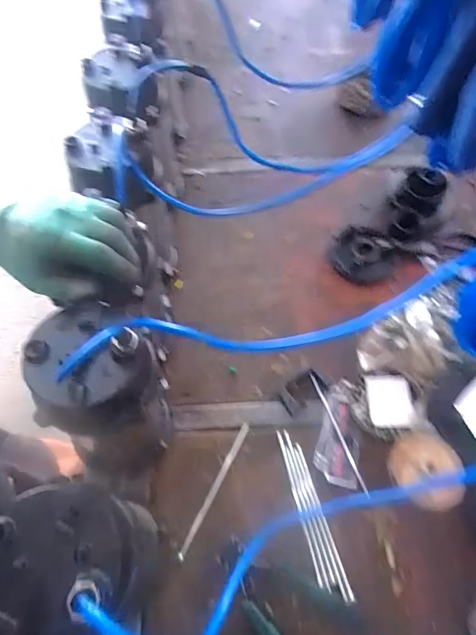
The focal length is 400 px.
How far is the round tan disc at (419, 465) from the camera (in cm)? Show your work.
Edge pixels: (424, 430), (424, 509)
Real size ≈ 10.5 cm
Apparent size = 509 − 430 = 79 px
Depth = focal length × real size / apparent size = 400 × 10.5 / 79 = 53.2 cm
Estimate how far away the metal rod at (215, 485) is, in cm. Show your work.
Edge pixels: (248, 424), (178, 559)
Real size ≈ 21.0 cm
Apparent size = √((248 − 178)² + (559 − 424)²) = 152 px
Depth = focal length × real size / apparent size = 400 × 21.0 / 152 = 55.3 cm
